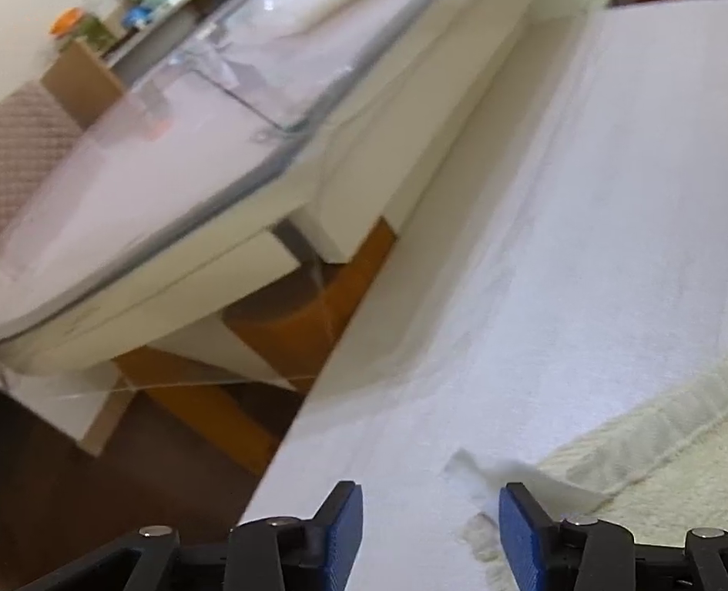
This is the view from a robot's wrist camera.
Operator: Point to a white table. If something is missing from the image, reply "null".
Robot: 579,218
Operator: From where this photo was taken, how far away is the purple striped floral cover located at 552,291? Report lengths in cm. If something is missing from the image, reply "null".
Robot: null
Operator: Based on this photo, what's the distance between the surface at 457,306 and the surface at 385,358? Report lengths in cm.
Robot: ~4.1 centimeters
